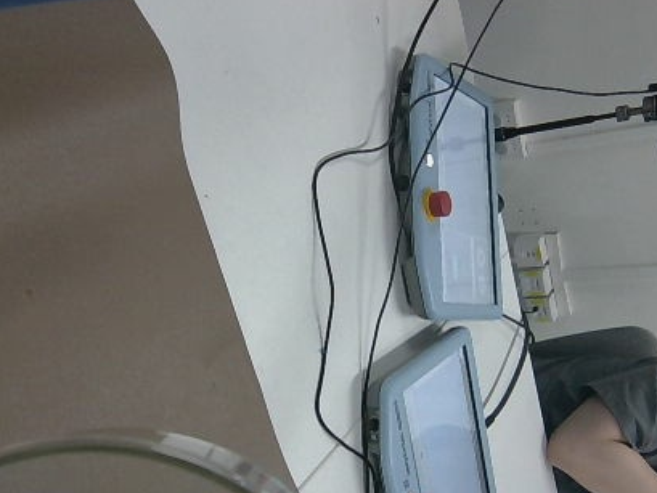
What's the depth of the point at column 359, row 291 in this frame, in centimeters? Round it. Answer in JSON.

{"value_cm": 73}

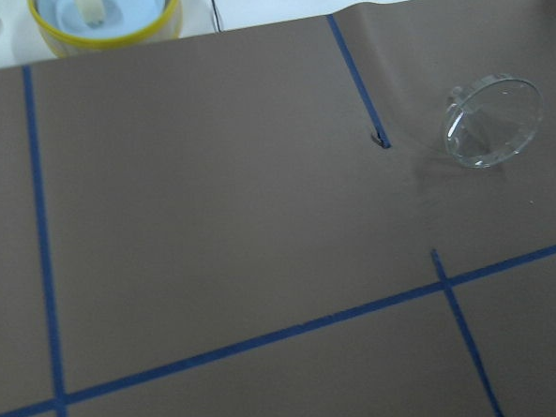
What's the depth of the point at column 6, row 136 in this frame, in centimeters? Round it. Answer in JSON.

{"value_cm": 49}

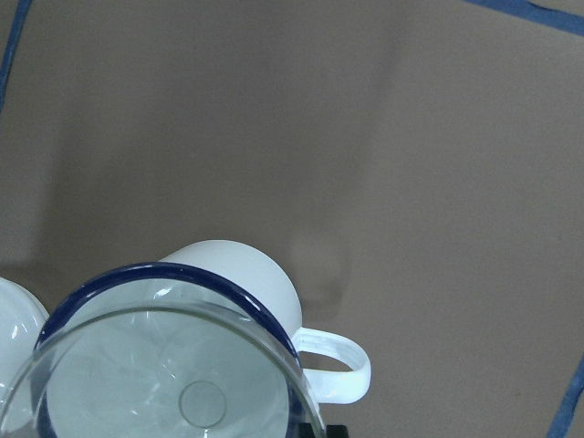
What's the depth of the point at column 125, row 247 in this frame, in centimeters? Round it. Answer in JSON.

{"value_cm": 28}

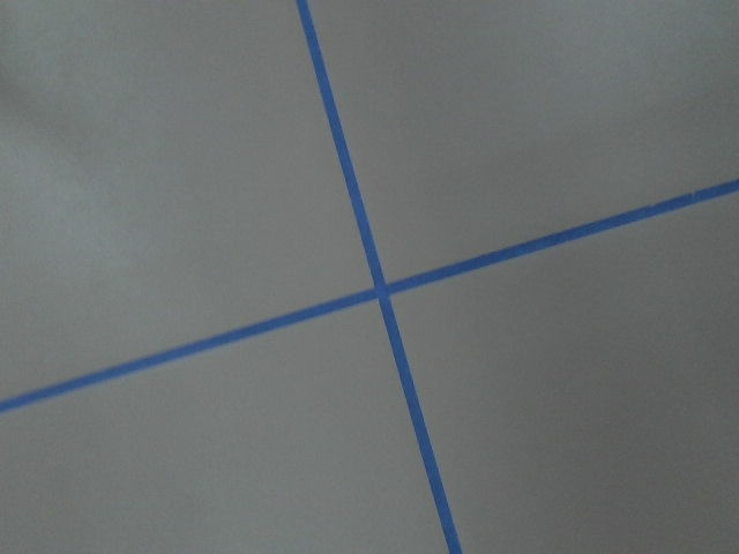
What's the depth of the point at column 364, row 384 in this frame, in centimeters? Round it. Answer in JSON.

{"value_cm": 45}

